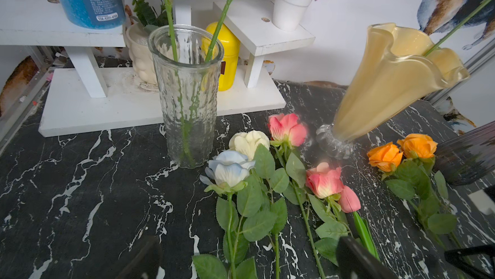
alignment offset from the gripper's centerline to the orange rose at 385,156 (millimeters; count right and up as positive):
[+294, -125]
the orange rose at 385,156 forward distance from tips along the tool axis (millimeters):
286
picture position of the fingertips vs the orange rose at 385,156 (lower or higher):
lower
